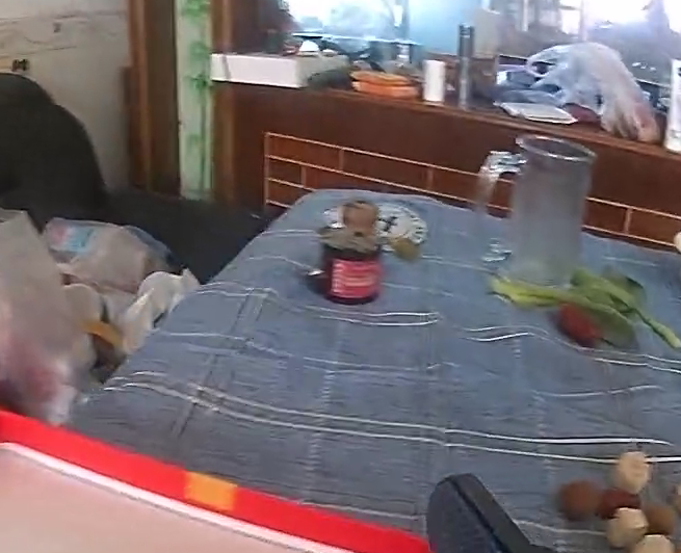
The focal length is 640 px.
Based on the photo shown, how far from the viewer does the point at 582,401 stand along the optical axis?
461 mm

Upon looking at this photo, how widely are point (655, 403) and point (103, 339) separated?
767 millimetres

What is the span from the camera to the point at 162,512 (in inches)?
12.20

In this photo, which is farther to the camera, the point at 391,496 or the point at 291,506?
the point at 391,496

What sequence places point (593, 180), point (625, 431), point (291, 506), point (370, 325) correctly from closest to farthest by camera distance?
point (291, 506)
point (625, 431)
point (370, 325)
point (593, 180)

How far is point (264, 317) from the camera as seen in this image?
530 millimetres

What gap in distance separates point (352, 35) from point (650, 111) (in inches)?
27.85

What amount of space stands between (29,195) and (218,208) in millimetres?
428

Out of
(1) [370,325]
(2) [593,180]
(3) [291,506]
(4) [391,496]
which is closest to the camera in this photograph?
(3) [291,506]

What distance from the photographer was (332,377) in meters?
0.467

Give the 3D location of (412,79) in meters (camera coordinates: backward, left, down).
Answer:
(-1.234, -0.155, -0.384)

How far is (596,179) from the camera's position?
1093 mm

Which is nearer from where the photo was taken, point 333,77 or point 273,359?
point 273,359

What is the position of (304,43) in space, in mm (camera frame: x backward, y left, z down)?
(-1395, 63, -526)

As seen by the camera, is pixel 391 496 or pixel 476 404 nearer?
pixel 391 496

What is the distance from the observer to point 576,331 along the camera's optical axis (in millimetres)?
551

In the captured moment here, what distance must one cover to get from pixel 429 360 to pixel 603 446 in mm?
154

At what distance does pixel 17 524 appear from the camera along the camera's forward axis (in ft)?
0.904

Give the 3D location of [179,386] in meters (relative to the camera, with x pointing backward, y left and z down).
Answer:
(-0.422, 0.108, 0.075)

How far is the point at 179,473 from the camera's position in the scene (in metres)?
0.309

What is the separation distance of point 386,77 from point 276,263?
0.721 m

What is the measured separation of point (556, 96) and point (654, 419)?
90.7cm

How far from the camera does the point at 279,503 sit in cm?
30.3
